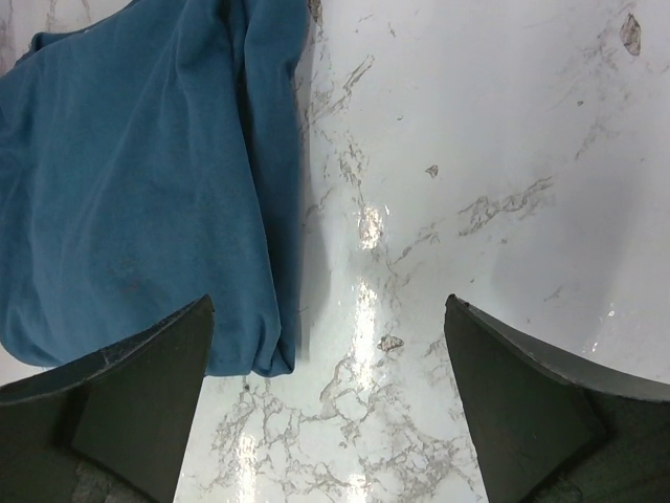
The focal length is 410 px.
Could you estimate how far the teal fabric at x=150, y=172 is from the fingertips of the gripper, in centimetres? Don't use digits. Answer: Twelve centimetres
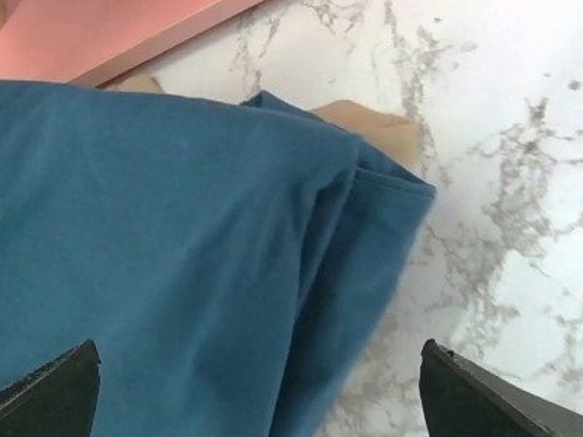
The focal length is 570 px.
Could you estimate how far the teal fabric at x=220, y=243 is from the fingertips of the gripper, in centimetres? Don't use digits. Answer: Five centimetres
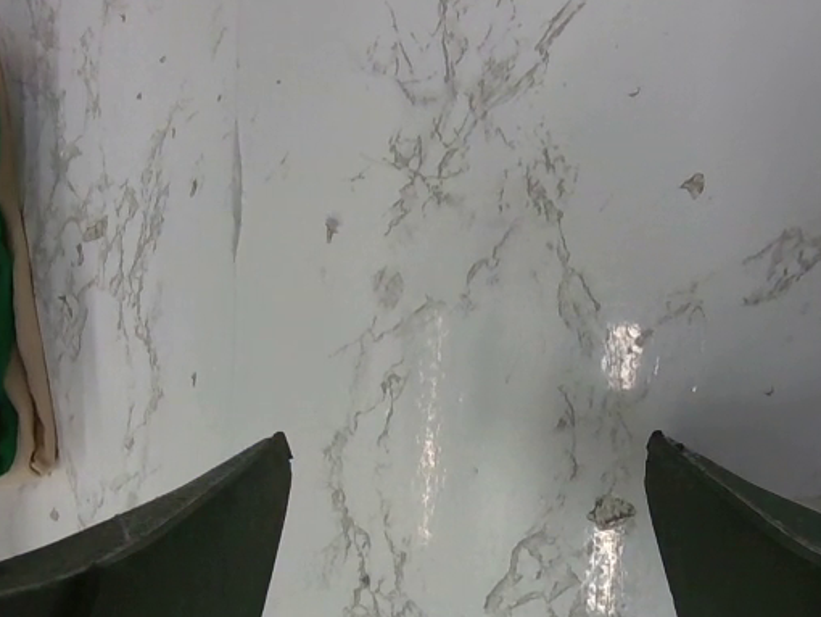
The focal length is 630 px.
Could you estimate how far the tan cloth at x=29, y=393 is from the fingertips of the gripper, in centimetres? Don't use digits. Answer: Thirty-two centimetres
